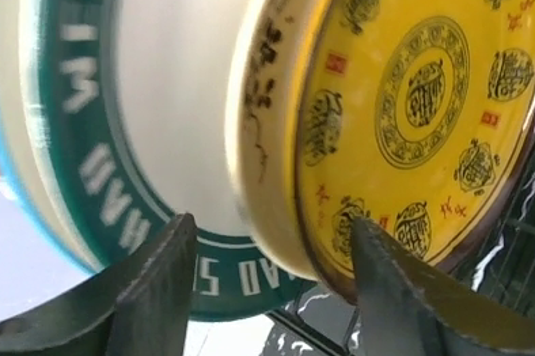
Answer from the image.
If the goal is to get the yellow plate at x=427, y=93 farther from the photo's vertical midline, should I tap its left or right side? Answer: Left
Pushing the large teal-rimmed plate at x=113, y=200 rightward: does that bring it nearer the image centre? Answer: Yes
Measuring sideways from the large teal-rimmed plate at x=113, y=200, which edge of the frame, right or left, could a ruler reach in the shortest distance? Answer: Left
